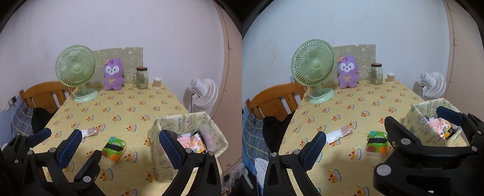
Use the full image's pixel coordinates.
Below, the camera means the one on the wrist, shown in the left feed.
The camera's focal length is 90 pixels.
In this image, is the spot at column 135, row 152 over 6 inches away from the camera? Yes
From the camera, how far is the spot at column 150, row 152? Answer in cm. 23.9 centimetres
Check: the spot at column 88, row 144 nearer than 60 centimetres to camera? Yes
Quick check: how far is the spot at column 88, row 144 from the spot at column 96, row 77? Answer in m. 0.538 metres
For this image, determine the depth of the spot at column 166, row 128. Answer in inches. 9.1 inches
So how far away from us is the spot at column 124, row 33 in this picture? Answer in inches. 20.0 inches
